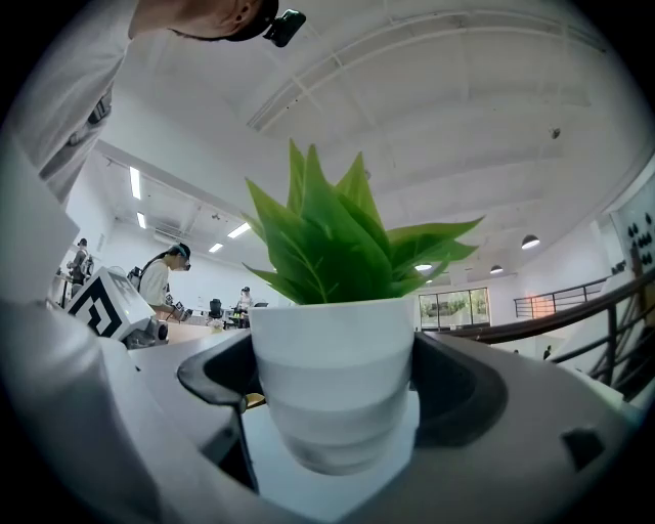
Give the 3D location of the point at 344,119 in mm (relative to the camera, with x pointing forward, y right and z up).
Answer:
(1798, 170, 2042)

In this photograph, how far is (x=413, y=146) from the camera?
6.999 ft

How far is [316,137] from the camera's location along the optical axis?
2.095m

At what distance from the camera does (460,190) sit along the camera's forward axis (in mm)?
2860

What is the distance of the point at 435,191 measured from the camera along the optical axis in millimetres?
3059

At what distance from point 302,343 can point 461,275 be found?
286.40 inches

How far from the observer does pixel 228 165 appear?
1.441m

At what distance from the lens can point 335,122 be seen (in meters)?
1.846

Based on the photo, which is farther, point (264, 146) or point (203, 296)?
point (203, 296)

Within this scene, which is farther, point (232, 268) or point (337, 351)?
point (232, 268)

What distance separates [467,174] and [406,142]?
165.1cm

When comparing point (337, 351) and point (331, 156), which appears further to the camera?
point (331, 156)

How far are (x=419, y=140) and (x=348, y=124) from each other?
121.0 centimetres

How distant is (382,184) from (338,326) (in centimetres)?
361.3

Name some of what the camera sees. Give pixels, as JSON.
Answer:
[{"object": "potted plant", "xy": [333, 379]}]

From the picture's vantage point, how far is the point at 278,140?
6.702ft

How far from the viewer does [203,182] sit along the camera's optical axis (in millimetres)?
1217

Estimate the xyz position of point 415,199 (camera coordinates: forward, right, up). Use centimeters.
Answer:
(339.1, 201.7, 146.6)
